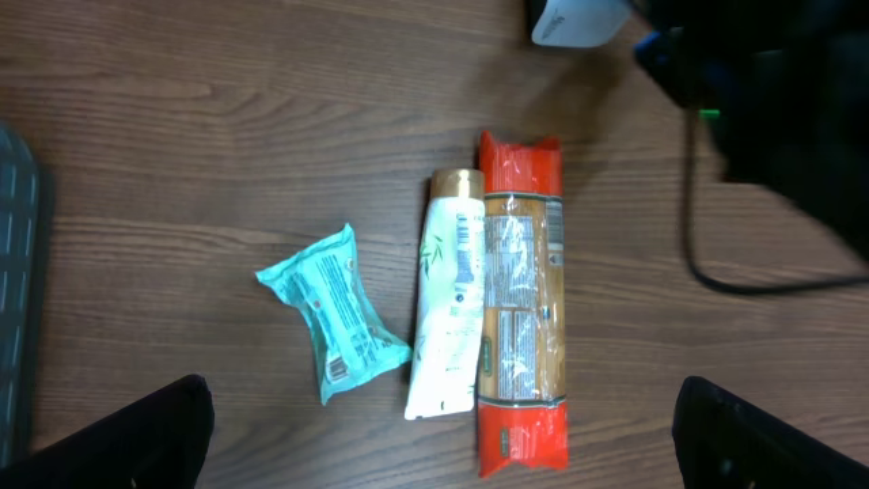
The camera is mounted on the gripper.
how far to the green packet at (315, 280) from the fingertips
Use millimeters. Answer in JSON.
Answer:
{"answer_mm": 273}
Suppose you drive the end effector forward by 600 mm. Would you still come up short of the gold cap? Answer in JSON.
Answer:
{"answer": false}
For alignment with the gold cap, would you move the gripper left or right? Answer in JSON.
Answer:
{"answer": "right"}
